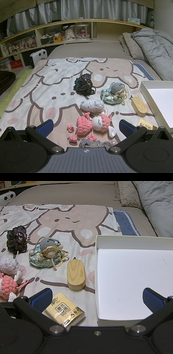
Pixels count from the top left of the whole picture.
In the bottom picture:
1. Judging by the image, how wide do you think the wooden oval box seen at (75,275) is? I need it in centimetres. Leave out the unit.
4.5
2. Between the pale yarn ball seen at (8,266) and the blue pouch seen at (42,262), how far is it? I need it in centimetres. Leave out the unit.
9.6
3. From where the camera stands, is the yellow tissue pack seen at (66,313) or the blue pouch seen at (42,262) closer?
yellow tissue pack
